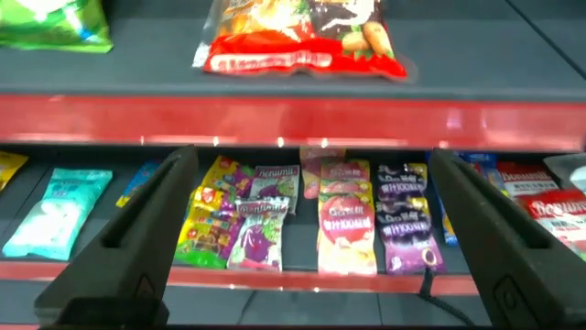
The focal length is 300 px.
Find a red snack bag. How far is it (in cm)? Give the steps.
Location: (279, 36)
Edge pixels: (215, 35), (389, 39)
Apparent span = √((389 - 215)² + (39 - 35)²) = 174 px
Real span ≈ 14.8 cm
Depth = focal length · real span / apparent span = 300 · 14.8 / 174 = 25.5 cm
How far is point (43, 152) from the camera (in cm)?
74.8
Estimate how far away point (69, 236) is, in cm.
58.9
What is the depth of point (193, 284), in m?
0.599
